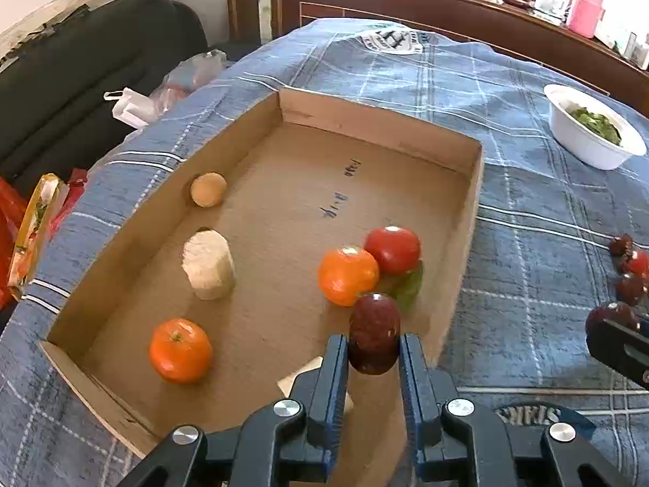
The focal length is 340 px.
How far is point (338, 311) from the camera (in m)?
0.199
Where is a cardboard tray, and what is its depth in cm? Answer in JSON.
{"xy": [317, 171], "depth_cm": 27.1}
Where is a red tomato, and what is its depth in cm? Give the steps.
Position in the image: (395, 247)
Endpoints: (365, 250), (420, 250)
Span in pixels = 420 - 365 = 55 px
True span ~ 3.3 cm
Depth = focal length * true span / span in pixels = 340 * 3.3 / 55 = 20.4 cm
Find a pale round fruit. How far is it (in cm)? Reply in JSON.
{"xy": [208, 189], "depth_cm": 22.7}
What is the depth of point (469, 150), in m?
0.271
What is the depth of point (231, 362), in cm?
17.3
